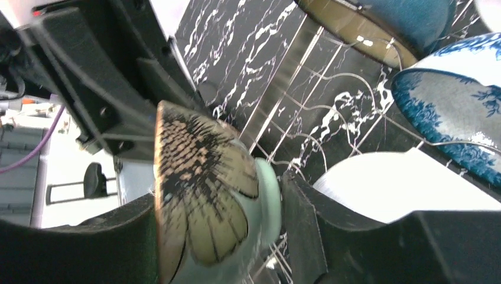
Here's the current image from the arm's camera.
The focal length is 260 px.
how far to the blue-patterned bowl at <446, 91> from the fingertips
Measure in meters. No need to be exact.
My estimate: 0.15 metres.
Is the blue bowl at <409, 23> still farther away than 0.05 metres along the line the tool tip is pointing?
yes
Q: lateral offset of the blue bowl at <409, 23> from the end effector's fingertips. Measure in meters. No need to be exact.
It comes to 0.10 metres to the right.
